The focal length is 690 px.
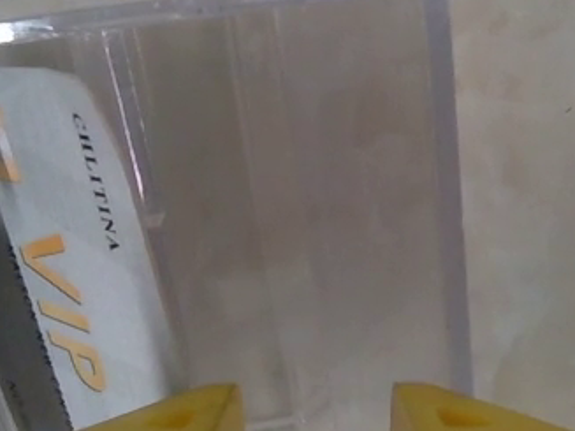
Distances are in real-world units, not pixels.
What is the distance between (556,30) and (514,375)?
80mm

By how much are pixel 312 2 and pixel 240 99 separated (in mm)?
23

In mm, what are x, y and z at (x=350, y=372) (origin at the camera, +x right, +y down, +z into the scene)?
(14, 35, 160)

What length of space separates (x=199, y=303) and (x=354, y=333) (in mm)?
35

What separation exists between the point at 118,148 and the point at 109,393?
0.041 metres

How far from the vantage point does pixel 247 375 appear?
16.0 centimetres

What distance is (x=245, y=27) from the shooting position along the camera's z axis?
0.415ft

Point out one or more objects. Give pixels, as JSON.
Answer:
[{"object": "clear tray", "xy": [331, 199]}]

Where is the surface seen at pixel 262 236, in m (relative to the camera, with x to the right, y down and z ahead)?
(-0.005, 0.004, 0.145)

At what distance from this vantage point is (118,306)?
99 mm

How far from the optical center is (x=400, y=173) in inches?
5.51

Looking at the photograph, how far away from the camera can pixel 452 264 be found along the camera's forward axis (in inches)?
5.87

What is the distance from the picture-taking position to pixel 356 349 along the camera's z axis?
158 mm

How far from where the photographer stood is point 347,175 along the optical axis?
140mm

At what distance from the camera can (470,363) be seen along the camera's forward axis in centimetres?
16.0

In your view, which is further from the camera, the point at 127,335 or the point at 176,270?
the point at 176,270

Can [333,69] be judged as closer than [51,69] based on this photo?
No

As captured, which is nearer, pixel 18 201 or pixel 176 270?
pixel 18 201
